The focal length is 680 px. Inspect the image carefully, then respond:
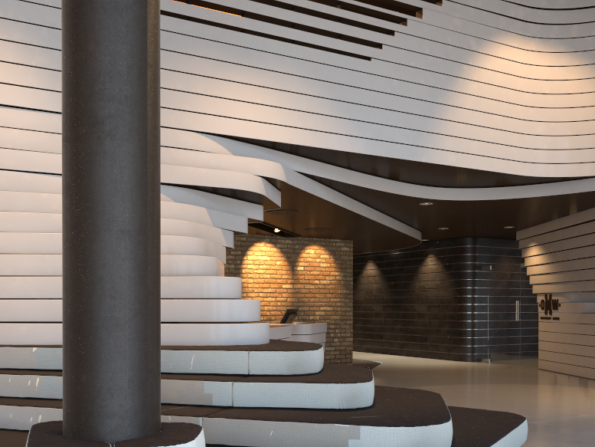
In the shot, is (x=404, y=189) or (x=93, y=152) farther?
(x=404, y=189)

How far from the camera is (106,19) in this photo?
8.33 ft

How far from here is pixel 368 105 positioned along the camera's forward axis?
778cm

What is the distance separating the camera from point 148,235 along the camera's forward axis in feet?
8.33

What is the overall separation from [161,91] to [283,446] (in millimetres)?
3880

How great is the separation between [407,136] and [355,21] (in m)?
1.38

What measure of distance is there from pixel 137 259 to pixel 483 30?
7428mm

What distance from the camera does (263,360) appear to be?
4418mm

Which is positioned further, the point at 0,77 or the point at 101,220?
the point at 0,77

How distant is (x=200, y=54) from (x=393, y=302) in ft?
36.3

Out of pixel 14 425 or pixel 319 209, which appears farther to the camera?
pixel 319 209

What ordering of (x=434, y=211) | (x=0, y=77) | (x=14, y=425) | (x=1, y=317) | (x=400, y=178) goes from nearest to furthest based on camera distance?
(x=14, y=425) → (x=1, y=317) → (x=0, y=77) → (x=400, y=178) → (x=434, y=211)

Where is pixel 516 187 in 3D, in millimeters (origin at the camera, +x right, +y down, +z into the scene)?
(3036, -477, 9729)

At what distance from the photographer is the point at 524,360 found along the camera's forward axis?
44.9ft

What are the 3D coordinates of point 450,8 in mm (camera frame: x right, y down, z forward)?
(1821, -2544, 8630)

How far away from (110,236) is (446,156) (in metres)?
6.43

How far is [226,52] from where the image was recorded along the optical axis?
22.5ft

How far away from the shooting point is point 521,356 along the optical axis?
45.1ft

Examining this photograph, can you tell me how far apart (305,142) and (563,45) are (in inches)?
166

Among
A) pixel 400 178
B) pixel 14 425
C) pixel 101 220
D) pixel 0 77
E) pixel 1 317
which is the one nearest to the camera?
pixel 101 220

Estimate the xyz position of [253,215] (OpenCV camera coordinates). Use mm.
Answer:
(-483, -88, 7500)

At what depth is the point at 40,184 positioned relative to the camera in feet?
18.8

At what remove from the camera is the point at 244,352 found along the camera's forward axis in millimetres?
4443
